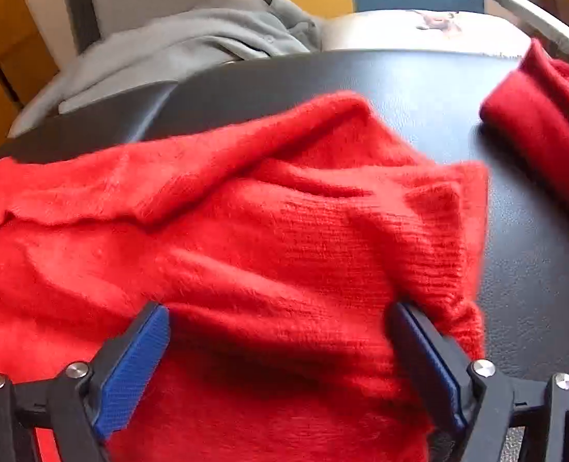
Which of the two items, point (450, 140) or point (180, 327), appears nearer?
point (180, 327)

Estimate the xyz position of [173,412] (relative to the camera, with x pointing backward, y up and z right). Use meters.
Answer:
(-0.107, -0.074, -0.044)

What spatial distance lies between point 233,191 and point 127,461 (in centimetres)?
12.8

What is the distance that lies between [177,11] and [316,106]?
839 millimetres

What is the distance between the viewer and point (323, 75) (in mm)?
257

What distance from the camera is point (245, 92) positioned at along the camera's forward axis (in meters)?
0.265

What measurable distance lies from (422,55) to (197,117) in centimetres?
22.5

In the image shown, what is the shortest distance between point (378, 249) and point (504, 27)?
0.684 metres

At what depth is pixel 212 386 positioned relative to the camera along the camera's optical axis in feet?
0.368

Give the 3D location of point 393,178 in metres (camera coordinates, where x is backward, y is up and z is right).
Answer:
(-0.125, 0.021, 0.045)

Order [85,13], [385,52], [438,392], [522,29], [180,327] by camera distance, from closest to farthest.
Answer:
[438,392] → [180,327] → [385,52] → [522,29] → [85,13]

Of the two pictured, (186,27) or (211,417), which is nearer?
(211,417)

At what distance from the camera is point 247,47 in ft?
1.822

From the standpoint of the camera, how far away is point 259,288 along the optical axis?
4.24 inches

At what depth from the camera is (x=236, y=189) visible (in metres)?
0.136

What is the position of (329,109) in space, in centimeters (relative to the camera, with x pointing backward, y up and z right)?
(-14.6, 5.9, 2.2)

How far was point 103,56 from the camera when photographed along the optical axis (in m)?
0.624

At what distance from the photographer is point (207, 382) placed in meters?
0.113

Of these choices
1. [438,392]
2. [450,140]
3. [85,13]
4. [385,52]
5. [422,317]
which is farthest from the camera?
[85,13]

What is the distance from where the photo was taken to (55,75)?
3.557 feet

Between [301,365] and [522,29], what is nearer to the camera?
[301,365]

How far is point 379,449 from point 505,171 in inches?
6.35

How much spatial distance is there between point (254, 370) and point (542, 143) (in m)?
0.198
